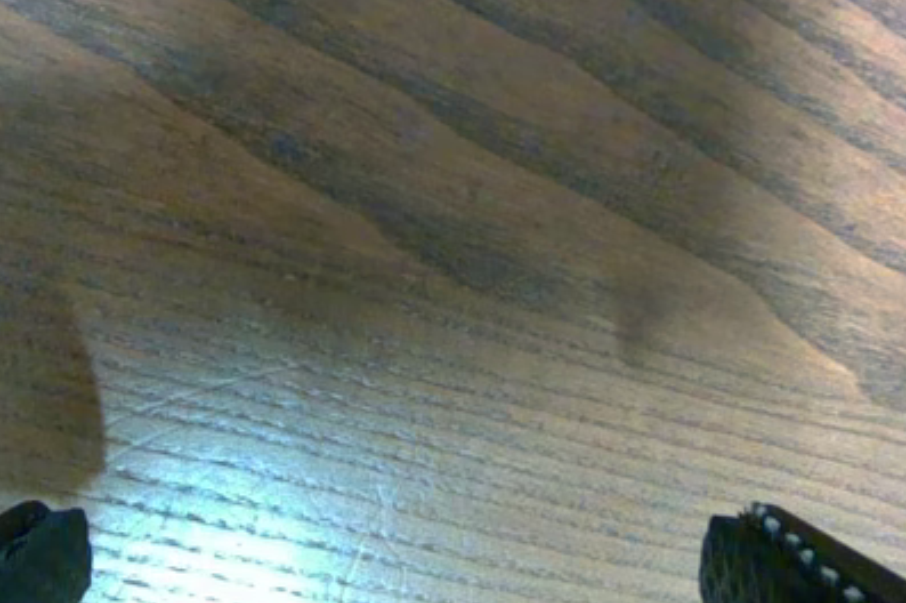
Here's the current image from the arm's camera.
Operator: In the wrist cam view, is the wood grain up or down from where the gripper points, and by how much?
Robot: Up 3.2 centimetres
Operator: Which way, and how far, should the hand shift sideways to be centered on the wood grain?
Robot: Right 0.4 centimetres
